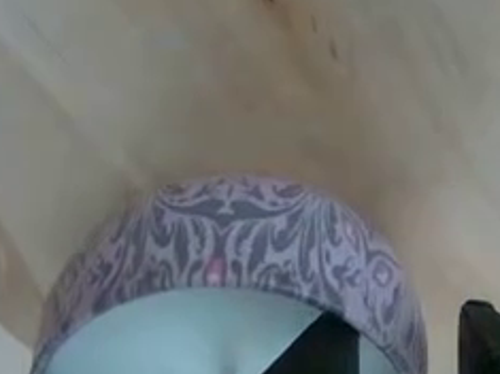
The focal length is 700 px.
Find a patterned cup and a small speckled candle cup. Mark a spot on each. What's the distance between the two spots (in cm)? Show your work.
Patterned cup: pixel (254, 234), depth ≈ 10.1 cm
Small speckled candle cup: pixel (215, 268), depth ≈ 9.6 cm
Gap across the image ≈ 0.7 cm
Depth gap = 10.1 − 9.6 = 0.5 cm
Straight-line distance = √(gap across the image² + depth gap²) = √(0.7² + 0.5²) = 0.9 cm
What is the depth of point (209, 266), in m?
0.096
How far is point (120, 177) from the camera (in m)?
0.123
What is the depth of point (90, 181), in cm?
12.3
